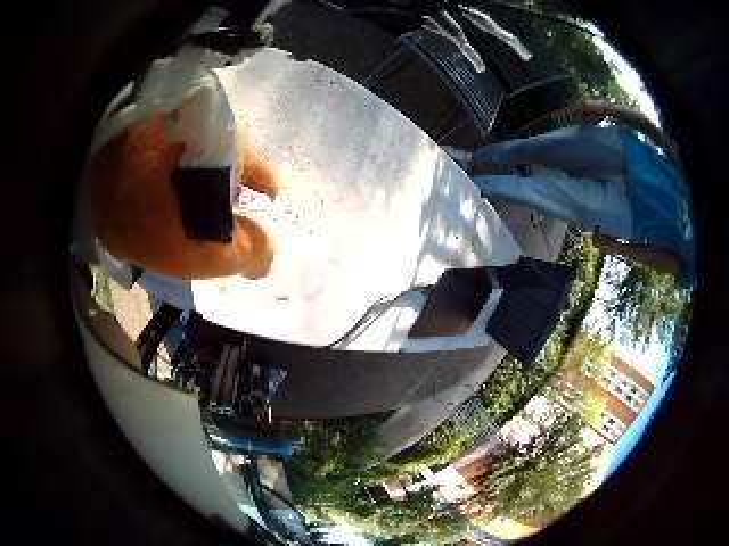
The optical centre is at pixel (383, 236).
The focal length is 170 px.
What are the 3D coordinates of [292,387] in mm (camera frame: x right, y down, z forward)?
(-672, 1051, 986)

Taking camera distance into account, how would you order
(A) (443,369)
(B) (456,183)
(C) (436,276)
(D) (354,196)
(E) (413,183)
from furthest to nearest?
(A) (443,369) > (C) (436,276) > (B) (456,183) > (E) (413,183) > (D) (354,196)

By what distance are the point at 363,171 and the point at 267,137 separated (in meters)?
0.189

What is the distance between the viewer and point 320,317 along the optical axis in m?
0.369

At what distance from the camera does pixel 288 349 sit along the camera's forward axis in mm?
898

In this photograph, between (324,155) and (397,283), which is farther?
(397,283)

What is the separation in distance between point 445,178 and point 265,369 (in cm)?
94.5

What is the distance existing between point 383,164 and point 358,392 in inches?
68.12

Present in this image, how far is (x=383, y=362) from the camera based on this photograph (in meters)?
1.245

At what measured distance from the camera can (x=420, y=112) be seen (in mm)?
825

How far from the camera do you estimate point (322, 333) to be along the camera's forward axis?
0.385m

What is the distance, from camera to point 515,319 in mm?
602

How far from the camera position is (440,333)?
1.824 ft

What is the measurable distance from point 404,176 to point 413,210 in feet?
0.262

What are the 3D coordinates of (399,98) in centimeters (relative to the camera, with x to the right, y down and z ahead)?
(10.9, -85.4, 75.4)

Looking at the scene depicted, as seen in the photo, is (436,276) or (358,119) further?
(436,276)

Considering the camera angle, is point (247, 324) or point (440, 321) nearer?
point (247, 324)

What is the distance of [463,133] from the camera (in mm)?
1021

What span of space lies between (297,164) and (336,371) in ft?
4.419

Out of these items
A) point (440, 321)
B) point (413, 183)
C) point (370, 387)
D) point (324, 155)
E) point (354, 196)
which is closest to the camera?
point (324, 155)

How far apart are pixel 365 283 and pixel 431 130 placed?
1.011 metres

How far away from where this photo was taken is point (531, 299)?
56.1 centimetres

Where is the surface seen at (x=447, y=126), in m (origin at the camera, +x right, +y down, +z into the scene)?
(0.438, -0.811, 0.912)
